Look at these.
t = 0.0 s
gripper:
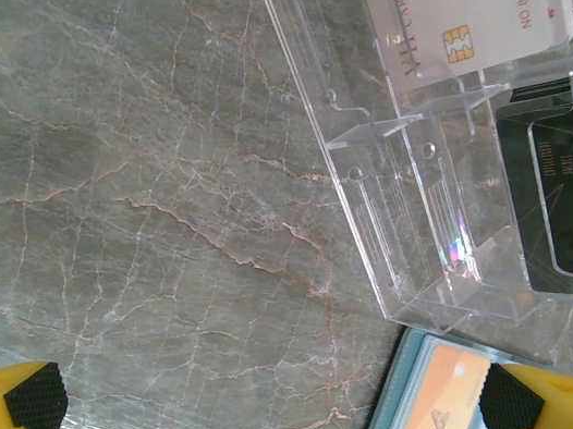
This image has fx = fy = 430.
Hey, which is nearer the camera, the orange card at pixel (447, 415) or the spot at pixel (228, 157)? The spot at pixel (228, 157)
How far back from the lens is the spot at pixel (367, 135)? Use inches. 8.0 in
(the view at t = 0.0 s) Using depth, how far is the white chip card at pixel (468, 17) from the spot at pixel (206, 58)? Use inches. 3.7 in
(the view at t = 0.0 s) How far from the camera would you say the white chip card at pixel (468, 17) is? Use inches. 5.9 in
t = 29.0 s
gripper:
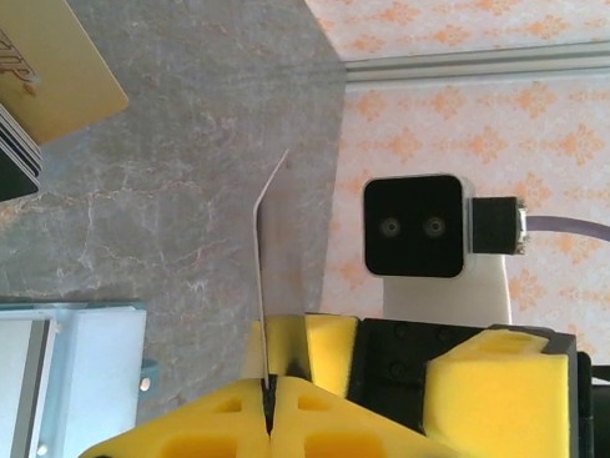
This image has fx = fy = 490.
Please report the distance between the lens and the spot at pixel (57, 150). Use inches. 11.1 in
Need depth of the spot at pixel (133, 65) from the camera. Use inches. 13.3 in
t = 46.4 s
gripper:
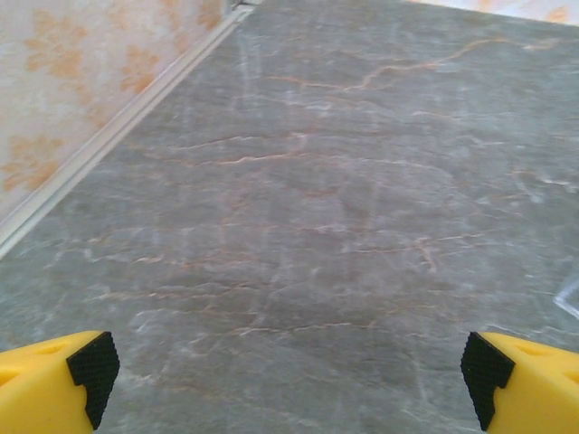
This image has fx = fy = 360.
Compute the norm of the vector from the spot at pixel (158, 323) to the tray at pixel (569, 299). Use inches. 8.2 in
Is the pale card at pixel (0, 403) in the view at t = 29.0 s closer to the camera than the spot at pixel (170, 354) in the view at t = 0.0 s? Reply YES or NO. NO
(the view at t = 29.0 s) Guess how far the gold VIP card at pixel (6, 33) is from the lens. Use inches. 5.5 in
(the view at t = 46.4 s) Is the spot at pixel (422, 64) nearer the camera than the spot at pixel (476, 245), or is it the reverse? The spot at pixel (476, 245)
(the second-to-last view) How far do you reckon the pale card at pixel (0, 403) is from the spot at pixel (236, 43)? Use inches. 14.4 in
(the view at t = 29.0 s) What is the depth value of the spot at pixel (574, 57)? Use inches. 28.8 in
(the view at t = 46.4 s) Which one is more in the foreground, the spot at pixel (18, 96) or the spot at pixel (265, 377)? The spot at pixel (265, 377)
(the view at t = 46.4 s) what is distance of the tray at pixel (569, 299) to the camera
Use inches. 7.0 in
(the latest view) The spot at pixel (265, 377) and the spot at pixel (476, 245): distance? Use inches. 5.3 in
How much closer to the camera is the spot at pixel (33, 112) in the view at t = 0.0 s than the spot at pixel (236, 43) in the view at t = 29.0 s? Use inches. 13.2 in
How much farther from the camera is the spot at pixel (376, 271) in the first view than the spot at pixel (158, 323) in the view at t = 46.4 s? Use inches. 1.4 in
